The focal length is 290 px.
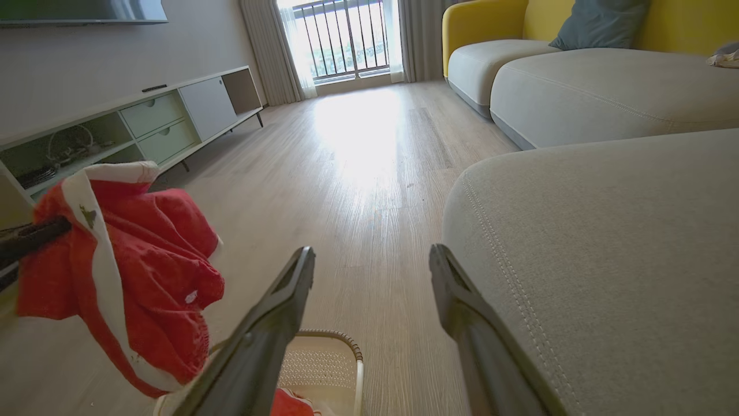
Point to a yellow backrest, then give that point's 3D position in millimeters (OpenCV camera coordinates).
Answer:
(545, 18), at (1152, -1250, 1829)

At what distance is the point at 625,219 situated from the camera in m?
0.277

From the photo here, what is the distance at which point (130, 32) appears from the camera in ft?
5.375

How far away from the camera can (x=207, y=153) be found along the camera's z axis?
2130mm

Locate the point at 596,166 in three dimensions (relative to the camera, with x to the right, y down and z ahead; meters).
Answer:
(0.297, -0.057, 0.369)

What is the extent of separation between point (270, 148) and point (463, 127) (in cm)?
123.9

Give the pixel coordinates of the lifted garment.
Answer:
[150, 271]

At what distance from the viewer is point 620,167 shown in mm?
354

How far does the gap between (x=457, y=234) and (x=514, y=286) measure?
15.7cm

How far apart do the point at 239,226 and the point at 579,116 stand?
1190mm

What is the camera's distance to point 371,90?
10.219 ft

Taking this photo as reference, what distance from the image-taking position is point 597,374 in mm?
190

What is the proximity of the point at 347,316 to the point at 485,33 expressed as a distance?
2.504 m

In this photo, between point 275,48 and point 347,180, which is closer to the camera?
point 347,180

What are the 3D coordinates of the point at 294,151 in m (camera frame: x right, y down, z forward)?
(-0.471, -0.360, 1.800)

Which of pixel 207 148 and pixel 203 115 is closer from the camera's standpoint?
pixel 203 115

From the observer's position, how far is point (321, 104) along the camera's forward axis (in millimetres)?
2888

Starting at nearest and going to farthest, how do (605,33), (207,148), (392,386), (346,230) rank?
(392,386) → (346,230) → (605,33) → (207,148)

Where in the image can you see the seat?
(605, 243)

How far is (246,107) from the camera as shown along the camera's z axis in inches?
89.95

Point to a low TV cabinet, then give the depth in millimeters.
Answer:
(144,122), 1329 millimeters
